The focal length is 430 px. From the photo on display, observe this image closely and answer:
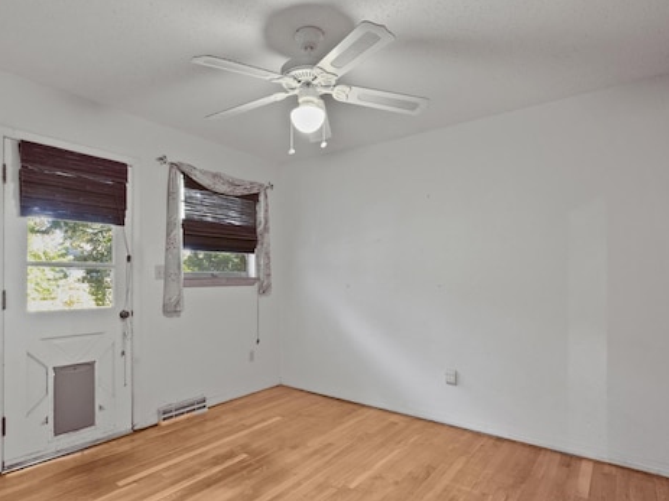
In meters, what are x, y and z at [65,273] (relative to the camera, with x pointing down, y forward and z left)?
(0.17, 2.90, 1.94)

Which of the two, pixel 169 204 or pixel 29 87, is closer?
pixel 29 87

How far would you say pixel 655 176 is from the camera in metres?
2.95

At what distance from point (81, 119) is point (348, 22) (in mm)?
2099

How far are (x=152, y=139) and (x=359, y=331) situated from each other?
260 centimetres

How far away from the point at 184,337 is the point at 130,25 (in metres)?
2.53

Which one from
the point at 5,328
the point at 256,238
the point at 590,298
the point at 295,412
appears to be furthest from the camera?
the point at 256,238

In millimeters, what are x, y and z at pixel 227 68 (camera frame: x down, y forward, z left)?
(-873, 2049, 521)

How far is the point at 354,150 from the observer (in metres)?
4.35

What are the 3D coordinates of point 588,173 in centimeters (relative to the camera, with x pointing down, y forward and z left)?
(-53, 317, -175)

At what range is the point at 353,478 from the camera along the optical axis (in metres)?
2.63

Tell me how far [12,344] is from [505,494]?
3186mm

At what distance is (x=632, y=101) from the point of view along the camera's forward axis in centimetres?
305

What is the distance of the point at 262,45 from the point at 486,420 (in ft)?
10.4

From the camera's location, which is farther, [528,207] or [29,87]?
[528,207]

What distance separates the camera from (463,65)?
8.94ft

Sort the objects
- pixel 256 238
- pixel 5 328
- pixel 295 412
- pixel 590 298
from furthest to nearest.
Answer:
pixel 256 238 > pixel 295 412 > pixel 590 298 > pixel 5 328

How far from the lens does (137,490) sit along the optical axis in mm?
2354

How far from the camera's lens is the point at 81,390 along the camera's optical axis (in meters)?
2.95

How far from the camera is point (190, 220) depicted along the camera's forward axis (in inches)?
152

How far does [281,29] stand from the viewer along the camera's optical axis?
2.25 m

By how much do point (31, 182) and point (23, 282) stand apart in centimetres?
67

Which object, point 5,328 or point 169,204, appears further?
point 169,204
